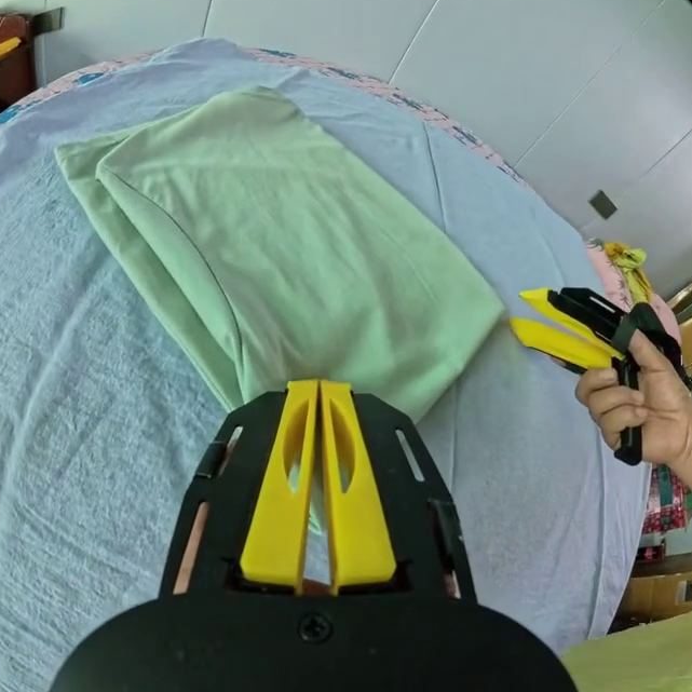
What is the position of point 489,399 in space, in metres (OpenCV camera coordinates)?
(0.135, 0.046, 0.265)

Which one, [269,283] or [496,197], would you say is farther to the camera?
[496,197]

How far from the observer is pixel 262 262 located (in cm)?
20.8

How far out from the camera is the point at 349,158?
332 mm

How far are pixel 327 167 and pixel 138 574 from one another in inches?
14.91

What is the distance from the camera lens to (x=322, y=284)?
218 millimetres

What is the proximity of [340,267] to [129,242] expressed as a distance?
0.504 ft

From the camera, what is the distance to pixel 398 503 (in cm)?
7.2

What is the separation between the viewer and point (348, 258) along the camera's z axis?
24.2 cm

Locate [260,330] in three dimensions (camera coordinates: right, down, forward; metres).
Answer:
(-0.047, -0.009, 0.167)

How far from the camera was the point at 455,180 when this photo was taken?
0.485m

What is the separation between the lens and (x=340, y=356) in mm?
196

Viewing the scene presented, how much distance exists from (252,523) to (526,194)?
0.936 meters

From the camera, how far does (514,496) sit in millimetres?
231

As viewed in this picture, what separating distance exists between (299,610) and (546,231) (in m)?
0.816

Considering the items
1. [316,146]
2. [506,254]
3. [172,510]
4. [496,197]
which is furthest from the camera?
[496,197]

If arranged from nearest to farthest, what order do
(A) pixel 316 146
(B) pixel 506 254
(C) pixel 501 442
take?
(C) pixel 501 442
(A) pixel 316 146
(B) pixel 506 254

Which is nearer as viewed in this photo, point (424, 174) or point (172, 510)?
point (172, 510)

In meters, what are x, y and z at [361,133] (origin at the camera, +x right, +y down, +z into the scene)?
(0.031, -0.342, 0.433)

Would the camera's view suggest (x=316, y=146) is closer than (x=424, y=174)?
Yes

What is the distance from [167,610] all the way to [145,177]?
11.27 inches

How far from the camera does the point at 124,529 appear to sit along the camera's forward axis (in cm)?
11.2

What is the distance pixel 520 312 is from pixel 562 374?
10.2 cm
